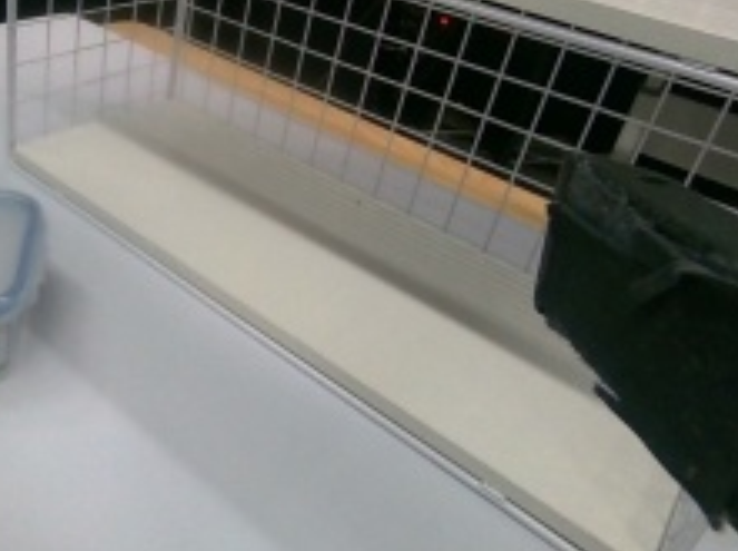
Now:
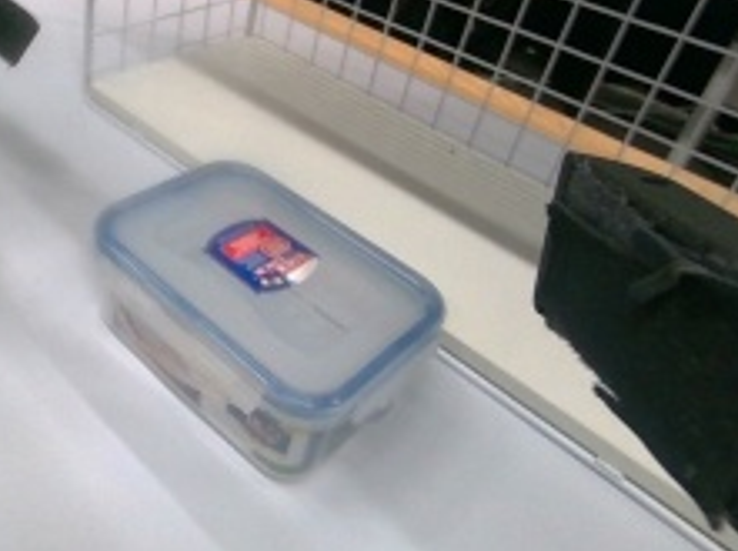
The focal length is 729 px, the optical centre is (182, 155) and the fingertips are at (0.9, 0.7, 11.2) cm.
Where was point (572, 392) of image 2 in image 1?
[459, 421]
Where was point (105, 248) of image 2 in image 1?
[35, 298]
